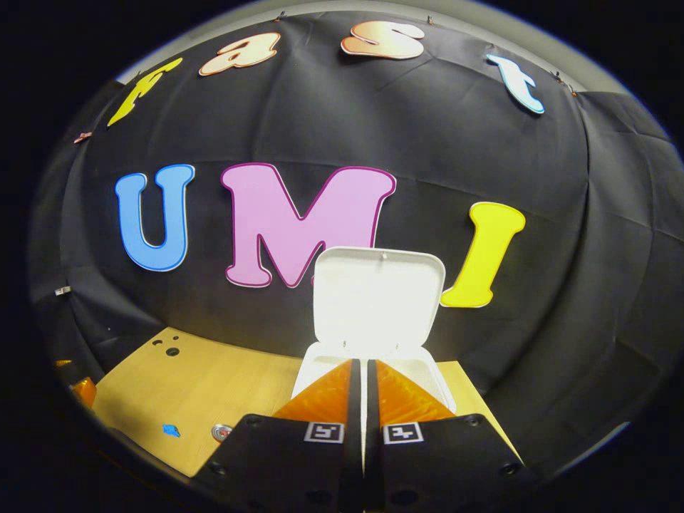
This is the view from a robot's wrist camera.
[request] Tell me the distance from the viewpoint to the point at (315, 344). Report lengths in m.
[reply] 0.359
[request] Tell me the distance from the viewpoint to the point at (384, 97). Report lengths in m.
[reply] 0.350
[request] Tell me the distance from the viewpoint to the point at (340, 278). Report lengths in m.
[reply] 0.327
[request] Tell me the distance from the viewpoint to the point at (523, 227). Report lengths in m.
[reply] 0.417
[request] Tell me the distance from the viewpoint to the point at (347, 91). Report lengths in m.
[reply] 0.348
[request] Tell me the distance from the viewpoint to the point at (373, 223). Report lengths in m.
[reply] 0.438
